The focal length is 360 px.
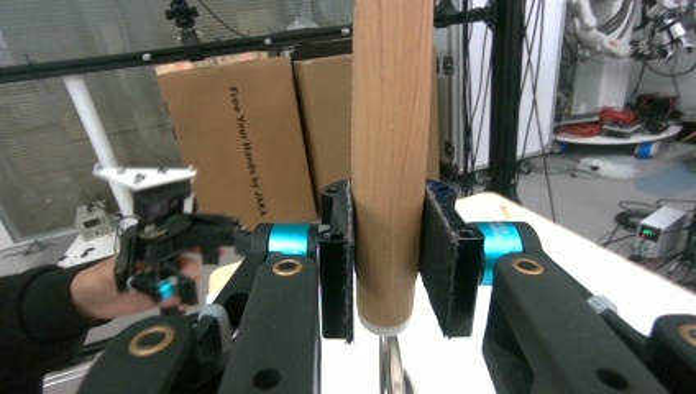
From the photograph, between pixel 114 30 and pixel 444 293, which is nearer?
pixel 444 293

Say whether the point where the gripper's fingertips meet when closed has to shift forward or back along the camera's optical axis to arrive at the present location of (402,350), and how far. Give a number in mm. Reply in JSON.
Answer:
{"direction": "forward", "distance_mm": 294}

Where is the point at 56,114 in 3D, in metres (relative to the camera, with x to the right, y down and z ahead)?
(-1.848, -0.524, 2.248)

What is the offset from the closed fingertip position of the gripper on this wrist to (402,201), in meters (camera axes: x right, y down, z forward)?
(0.005, -0.005, -0.022)

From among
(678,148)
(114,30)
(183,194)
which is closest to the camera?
(183,194)

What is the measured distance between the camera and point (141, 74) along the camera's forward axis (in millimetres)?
2451

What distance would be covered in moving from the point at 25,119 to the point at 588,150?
385.5 cm

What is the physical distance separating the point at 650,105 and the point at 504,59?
6.854 feet

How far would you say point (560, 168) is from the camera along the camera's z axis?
247.8cm

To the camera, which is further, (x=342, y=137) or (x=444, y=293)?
(x=342, y=137)

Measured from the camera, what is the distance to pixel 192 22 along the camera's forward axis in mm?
963

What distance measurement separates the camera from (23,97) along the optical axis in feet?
7.091

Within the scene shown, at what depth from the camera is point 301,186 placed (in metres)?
2.049

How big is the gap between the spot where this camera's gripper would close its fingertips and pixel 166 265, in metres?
0.281

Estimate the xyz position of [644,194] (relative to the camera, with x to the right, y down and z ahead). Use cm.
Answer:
(167.7, -1.1, 200.0)

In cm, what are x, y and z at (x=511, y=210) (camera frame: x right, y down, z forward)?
(31.4, 2.8, 68.3)

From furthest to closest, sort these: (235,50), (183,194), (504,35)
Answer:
(504,35), (235,50), (183,194)

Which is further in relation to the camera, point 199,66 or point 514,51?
point 199,66

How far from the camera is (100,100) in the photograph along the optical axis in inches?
94.88

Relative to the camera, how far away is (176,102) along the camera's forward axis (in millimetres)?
1668

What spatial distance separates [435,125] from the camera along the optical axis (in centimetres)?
217.3

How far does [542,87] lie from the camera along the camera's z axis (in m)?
2.454

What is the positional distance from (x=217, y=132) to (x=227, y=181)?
262mm

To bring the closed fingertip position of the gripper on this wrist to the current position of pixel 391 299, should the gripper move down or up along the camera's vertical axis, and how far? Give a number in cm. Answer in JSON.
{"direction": "down", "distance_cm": 2.3}

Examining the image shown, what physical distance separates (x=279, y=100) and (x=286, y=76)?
5.06 inches

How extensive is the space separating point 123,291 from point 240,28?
8.139 feet

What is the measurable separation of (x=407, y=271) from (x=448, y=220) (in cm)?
2.4
